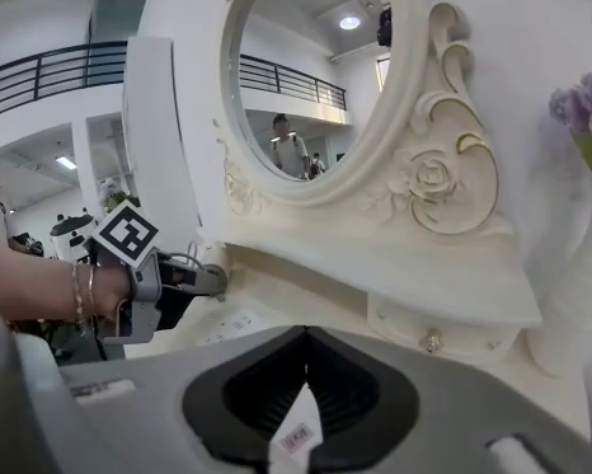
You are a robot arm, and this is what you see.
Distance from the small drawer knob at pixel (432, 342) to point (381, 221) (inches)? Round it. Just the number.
7
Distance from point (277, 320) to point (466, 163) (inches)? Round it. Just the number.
14
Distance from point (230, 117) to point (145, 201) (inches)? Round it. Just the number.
27
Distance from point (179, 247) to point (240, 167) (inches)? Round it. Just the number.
29
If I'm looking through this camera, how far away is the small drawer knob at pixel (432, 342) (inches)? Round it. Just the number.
6
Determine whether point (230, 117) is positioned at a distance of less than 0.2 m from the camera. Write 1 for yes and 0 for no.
0
